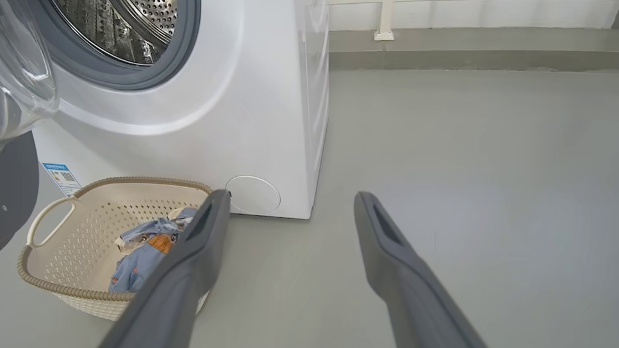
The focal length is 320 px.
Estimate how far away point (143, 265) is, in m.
0.46
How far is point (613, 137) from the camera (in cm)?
70.3
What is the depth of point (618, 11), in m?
0.99
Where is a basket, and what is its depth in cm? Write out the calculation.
Pixel: (66, 265)
Edge pixels: (56, 295), (143, 177)
Apparent size = sqrt((143 - 56)^2 + (295 - 177)^2) = 147 px
Physical size: about 22.8 cm
Distance = focal length * physical size / apparent size = 320 * 22.8 / 147 = 49.6 cm
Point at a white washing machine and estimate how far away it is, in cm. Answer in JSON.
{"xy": [166, 99], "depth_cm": 51.0}
